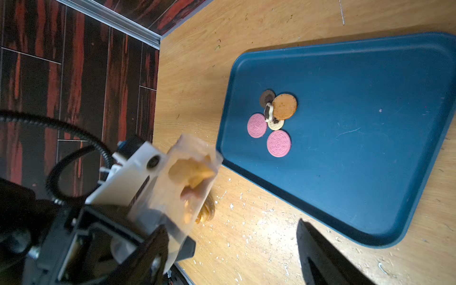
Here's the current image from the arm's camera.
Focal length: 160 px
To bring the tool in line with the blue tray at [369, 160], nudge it right.
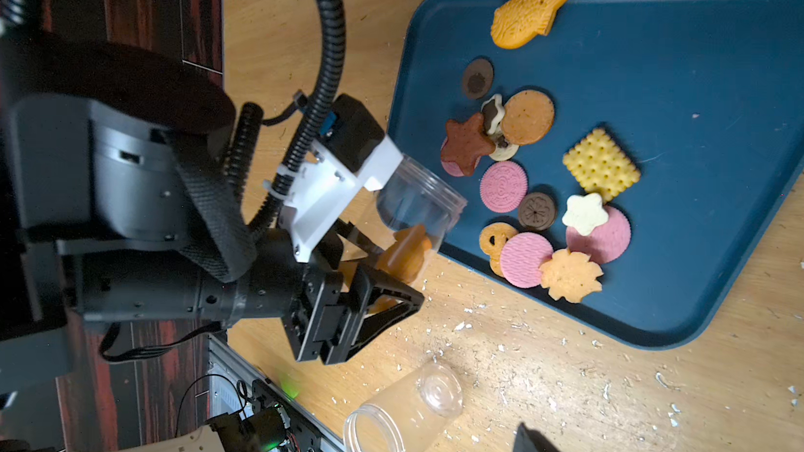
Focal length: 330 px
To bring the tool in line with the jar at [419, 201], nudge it right.
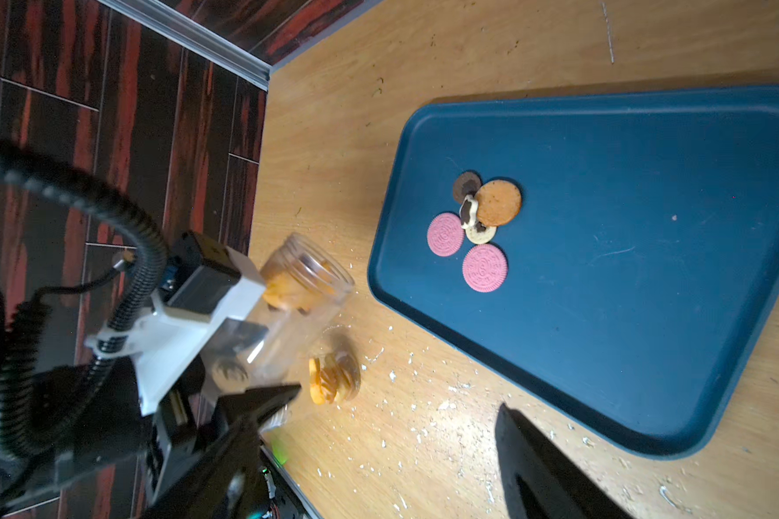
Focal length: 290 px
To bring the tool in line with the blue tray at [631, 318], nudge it right.
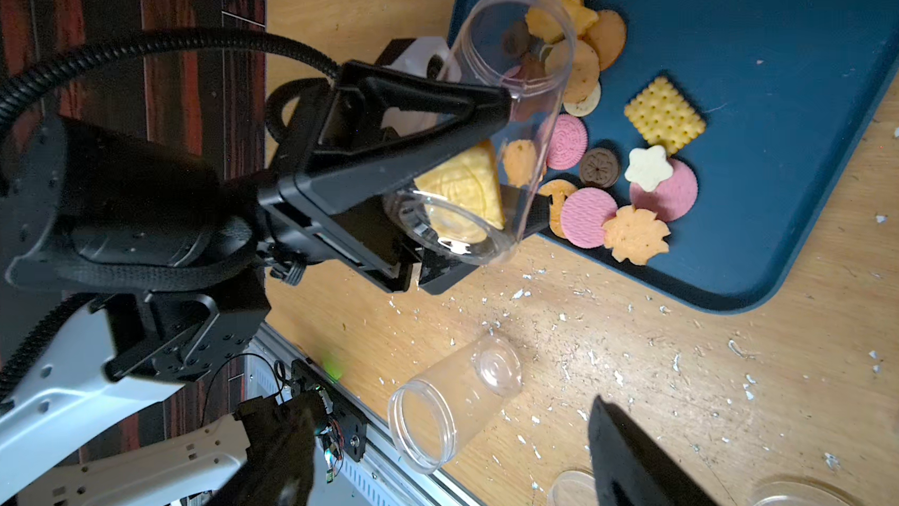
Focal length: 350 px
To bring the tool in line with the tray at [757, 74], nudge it right.
